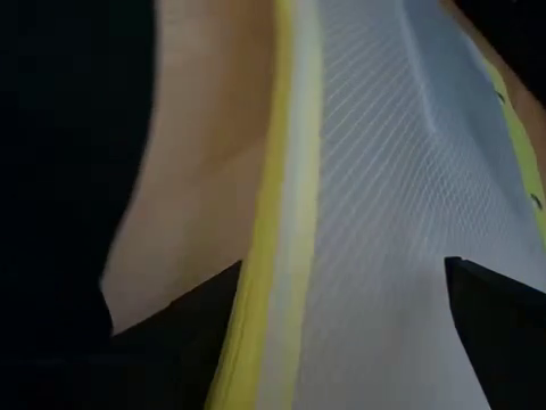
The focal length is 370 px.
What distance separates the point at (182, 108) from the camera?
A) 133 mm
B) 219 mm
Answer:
A
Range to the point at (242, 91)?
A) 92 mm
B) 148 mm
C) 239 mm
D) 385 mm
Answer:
B
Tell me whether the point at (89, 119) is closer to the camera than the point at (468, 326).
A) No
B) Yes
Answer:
A
